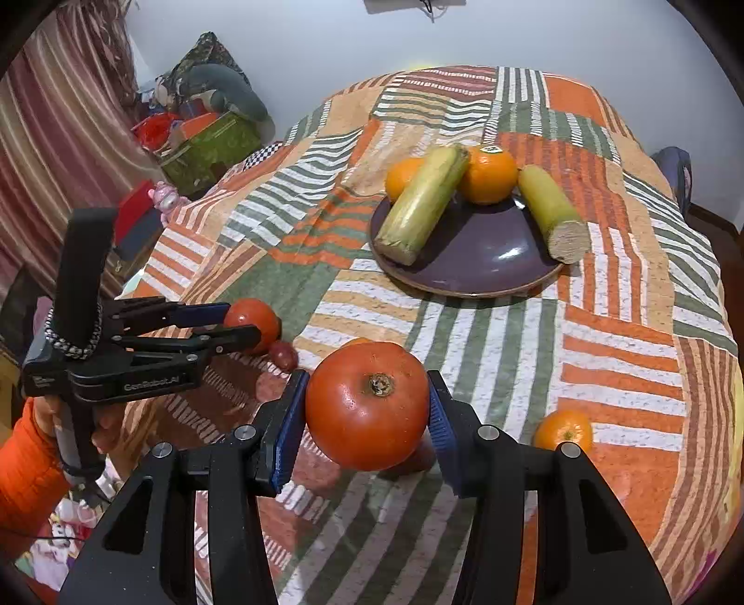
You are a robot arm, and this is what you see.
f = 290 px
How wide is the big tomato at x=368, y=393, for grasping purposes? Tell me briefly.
My estimate is 4.4 cm.

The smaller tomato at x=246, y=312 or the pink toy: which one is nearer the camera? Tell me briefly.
I'd say the smaller tomato.

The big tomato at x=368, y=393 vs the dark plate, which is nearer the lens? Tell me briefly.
The big tomato.

